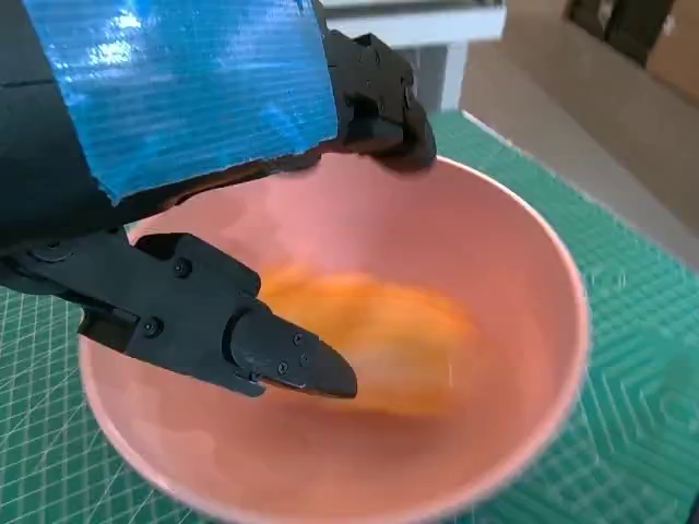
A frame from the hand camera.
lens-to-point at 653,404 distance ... 9.4 in
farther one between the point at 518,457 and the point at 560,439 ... the point at 560,439
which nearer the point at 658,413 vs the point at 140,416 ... the point at 140,416
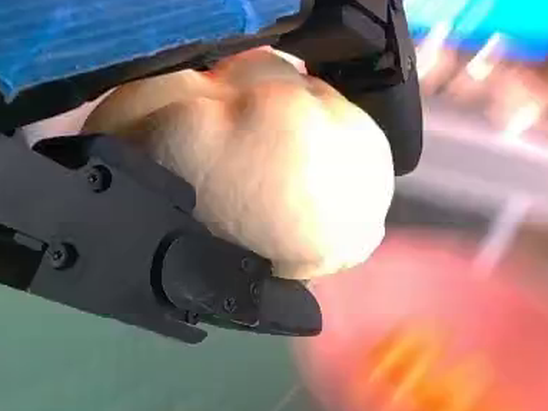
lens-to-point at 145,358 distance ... 14.8 in
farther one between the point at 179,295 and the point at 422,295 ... the point at 422,295
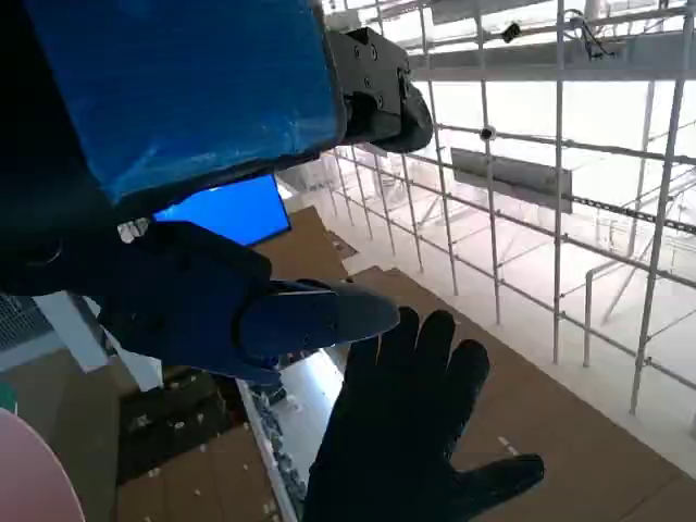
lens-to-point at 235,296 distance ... 3.5 in
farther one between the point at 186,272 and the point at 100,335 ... the point at 100,335
